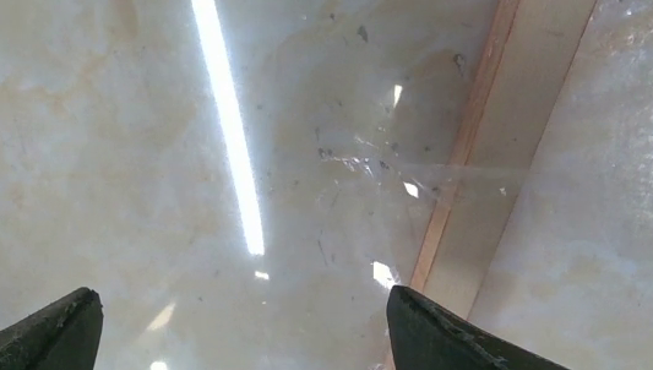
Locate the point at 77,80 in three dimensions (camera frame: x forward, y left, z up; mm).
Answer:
(205, 100, 42)

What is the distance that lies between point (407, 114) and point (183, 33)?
0.082m

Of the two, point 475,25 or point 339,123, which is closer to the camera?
point 475,25

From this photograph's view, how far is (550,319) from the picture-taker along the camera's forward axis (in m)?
0.185

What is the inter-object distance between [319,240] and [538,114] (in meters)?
0.084

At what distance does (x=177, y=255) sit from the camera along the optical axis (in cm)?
22.3

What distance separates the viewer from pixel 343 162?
186 mm

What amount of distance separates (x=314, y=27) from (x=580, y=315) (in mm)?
127

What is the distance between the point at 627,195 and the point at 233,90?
0.416ft

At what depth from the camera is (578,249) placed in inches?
6.85

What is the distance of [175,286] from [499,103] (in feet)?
0.497

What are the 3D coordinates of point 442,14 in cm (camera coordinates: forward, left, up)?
(16.0, -3.2, 4.8)

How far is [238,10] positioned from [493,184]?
9.9 centimetres

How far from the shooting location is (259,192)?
0.200 meters

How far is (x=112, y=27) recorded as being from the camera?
0.627 ft

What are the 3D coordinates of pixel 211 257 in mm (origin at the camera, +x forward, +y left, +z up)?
(218, 49, -31)

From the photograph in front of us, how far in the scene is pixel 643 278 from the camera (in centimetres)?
17.1

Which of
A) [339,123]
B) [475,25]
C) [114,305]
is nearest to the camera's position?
[475,25]

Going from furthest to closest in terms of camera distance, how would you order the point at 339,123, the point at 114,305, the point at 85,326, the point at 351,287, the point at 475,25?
the point at 114,305 → the point at 351,287 → the point at 339,123 → the point at 475,25 → the point at 85,326

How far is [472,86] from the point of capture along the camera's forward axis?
16.5 centimetres

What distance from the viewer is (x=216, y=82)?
0.617 feet

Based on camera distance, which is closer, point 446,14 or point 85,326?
point 85,326

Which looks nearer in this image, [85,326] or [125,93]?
[85,326]
